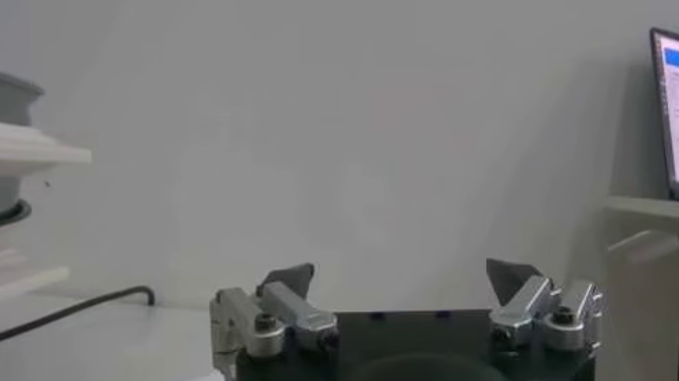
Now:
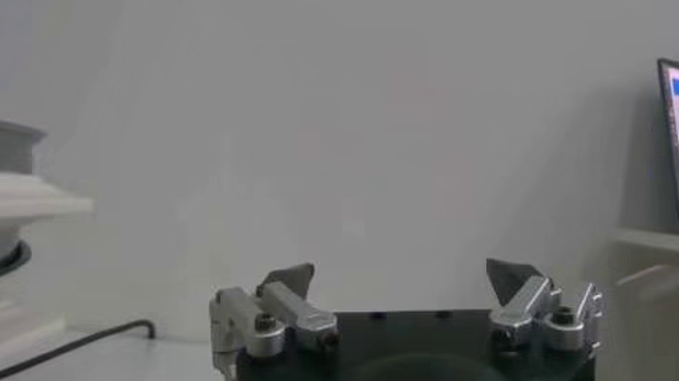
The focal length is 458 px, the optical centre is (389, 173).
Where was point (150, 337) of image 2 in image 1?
[149, 303]
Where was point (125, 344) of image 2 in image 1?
[125, 309]
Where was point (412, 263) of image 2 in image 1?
[406, 231]
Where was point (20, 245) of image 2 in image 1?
[20, 203]
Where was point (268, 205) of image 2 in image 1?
[263, 174]
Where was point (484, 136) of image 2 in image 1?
[477, 105]
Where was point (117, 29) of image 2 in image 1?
out of view
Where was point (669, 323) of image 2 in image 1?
[656, 287]
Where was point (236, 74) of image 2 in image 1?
[228, 42]
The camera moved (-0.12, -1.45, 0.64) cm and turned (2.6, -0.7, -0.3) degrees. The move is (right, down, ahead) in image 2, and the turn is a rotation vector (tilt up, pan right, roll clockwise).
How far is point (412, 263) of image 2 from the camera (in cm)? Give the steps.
In image 1: (406, 231)
Lens distortion: small
With the camera's turn undone = (406, 231) rotated by (-2.6, 0.7, 0.3) degrees = (411, 252)
Disparity in y = 252 - 263 = -11 px
Pixels from centre = 252 - 173 = 79 px
Depth = (focal length * move down - pixels from centre * move ahead) / disparity = (458 * (-1.45) - 79 * 0.64) / (-11) = (-664.1 - 50.56) / (-11) = -714.66 / (-11) = 65.0 cm
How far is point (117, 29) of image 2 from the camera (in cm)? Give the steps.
In image 1: out of view, so can't triangulate
Depth by eye: about 54.8 cm
